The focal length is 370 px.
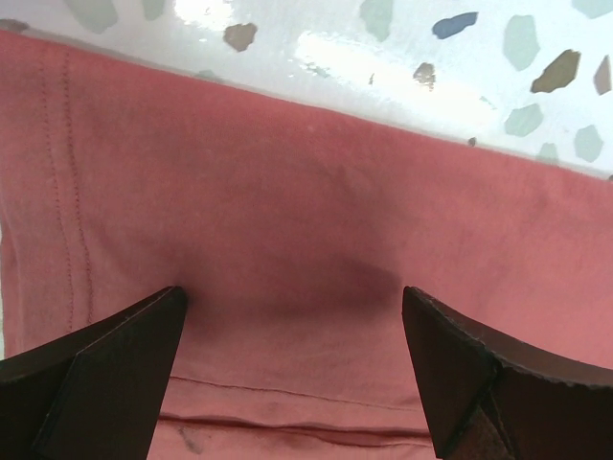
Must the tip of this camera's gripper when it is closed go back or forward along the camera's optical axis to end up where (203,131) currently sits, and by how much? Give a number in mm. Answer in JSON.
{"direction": "back", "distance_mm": 19}

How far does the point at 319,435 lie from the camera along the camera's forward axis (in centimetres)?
18.2

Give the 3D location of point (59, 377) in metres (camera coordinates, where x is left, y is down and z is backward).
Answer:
(0.050, 0.029, -0.073)

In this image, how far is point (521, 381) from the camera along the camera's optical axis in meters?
0.065

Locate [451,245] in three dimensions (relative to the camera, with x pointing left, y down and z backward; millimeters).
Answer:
(-58, 5, -156)

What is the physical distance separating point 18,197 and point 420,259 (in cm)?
15.1

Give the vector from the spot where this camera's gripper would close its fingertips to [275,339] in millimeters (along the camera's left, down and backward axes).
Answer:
(8, 21, -11)

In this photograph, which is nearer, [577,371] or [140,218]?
[577,371]

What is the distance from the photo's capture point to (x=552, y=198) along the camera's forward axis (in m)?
0.155

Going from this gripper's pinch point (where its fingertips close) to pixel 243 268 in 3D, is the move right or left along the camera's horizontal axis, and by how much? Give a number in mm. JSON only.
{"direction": "left", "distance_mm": 19}

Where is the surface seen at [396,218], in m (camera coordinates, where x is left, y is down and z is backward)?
(-0.033, -0.006, -0.148)

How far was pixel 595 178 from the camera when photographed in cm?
15.6

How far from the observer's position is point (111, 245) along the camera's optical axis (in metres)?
0.138

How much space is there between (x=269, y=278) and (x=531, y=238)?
0.368ft

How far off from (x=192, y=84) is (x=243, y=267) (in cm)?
6.9

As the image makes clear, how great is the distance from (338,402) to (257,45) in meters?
0.155

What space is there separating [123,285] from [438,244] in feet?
0.417

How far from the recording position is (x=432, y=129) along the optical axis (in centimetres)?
14.2

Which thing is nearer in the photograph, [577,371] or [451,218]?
[577,371]

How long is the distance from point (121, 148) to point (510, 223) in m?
0.153

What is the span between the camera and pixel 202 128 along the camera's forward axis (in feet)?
0.424

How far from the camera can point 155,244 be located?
0.140 metres

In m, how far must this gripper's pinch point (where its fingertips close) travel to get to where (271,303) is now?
0.011

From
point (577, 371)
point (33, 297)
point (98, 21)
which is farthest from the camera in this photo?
point (33, 297)

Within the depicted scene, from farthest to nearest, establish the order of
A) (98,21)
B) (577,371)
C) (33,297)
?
(33,297) > (98,21) > (577,371)

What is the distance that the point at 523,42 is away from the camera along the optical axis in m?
0.135
